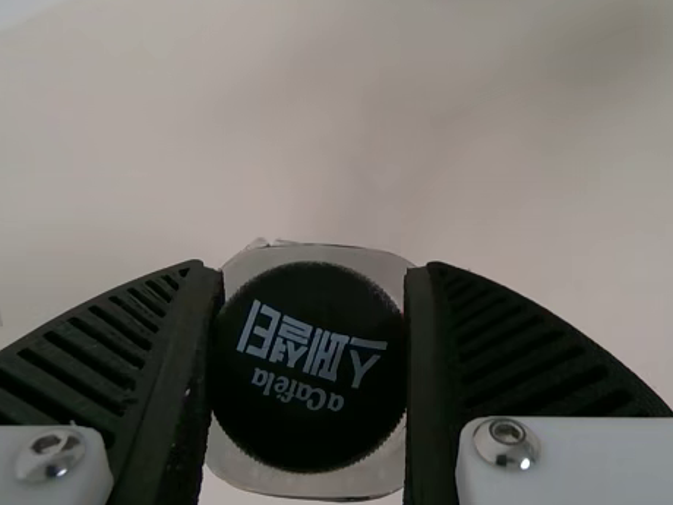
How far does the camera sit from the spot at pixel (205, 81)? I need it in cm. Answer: 39.0
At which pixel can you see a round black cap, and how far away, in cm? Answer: (309, 368), 10.6 cm
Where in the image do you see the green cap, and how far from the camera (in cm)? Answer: no green cap visible
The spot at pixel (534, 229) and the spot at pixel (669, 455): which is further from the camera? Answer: spot at pixel (534, 229)
